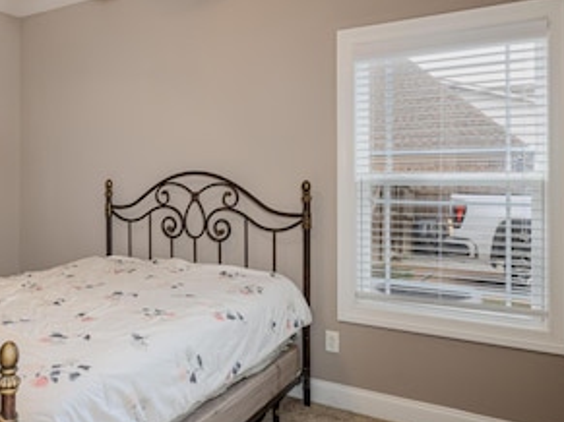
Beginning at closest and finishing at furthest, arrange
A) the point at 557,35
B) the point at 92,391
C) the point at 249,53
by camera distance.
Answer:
the point at 92,391 → the point at 557,35 → the point at 249,53

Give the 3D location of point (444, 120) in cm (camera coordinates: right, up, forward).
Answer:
(79, 47, 306)

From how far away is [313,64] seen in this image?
3292mm

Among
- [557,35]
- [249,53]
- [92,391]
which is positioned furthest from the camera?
[249,53]

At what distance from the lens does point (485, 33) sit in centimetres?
295

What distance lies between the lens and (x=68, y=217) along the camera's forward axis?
413 centimetres

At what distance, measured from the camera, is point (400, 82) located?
10.3 ft

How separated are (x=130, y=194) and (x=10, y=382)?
2.67 meters

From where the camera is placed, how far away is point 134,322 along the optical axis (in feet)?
7.15

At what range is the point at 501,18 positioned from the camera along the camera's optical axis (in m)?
2.90

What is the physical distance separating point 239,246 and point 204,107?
37.0 inches

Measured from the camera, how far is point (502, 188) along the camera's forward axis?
297 cm

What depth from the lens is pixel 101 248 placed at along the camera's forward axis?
4009 millimetres

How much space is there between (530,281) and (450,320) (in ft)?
1.33

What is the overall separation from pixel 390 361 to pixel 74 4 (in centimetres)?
333

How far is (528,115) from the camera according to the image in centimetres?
290

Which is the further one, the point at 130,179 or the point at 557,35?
the point at 130,179

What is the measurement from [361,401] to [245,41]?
2204mm

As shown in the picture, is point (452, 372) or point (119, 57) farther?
point (119, 57)

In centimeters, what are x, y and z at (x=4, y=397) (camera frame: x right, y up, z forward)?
(-70, -48, 131)

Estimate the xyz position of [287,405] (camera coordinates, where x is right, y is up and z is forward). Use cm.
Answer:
(0, -110, 331)

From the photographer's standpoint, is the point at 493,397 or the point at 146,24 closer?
the point at 493,397

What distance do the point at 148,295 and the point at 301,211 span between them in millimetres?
1108
